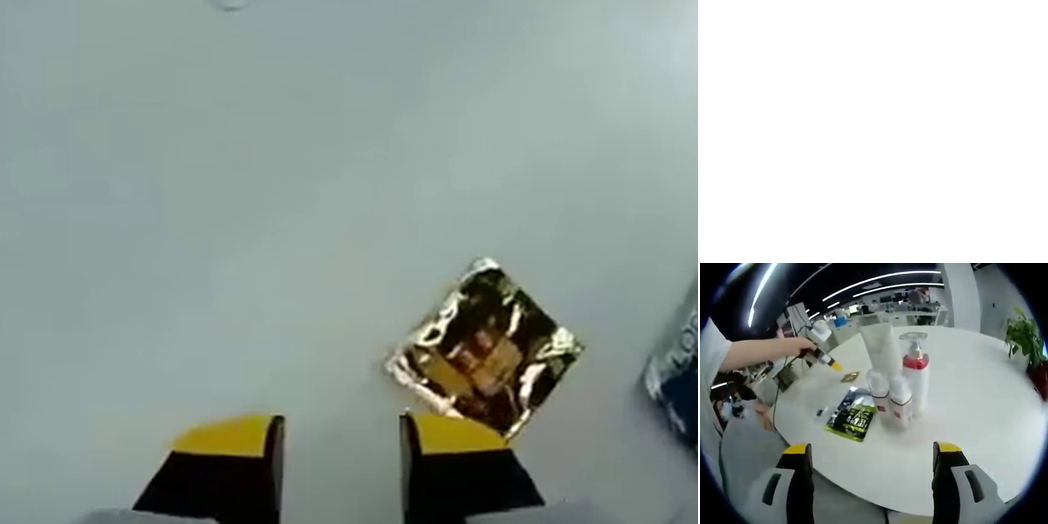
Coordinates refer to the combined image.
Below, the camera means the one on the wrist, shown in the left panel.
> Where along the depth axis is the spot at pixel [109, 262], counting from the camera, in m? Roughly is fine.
0.18
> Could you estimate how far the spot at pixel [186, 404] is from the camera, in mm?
164
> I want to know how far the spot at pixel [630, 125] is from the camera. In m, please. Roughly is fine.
0.21
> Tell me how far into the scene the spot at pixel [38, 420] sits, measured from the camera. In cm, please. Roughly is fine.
16
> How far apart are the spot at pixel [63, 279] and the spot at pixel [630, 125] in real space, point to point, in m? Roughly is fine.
0.34
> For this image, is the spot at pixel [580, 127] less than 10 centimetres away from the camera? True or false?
False.
